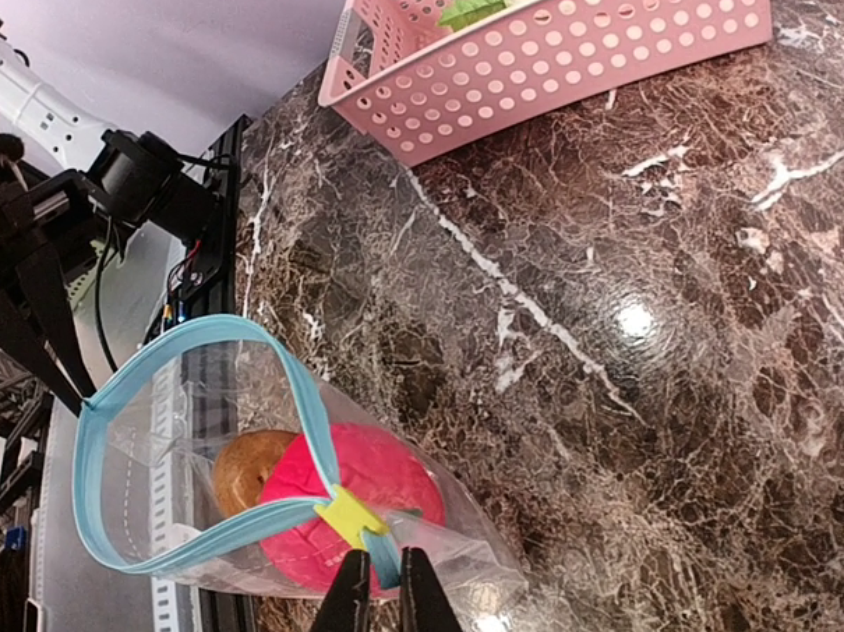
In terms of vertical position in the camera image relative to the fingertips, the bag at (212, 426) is further up.
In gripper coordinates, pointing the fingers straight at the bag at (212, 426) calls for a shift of 7 cm to the left and 3 cm down.
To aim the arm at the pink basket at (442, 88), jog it 3 cm to the right and 10 cm up.
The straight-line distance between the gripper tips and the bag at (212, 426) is 11 cm.
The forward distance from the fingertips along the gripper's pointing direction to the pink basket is 23 cm.
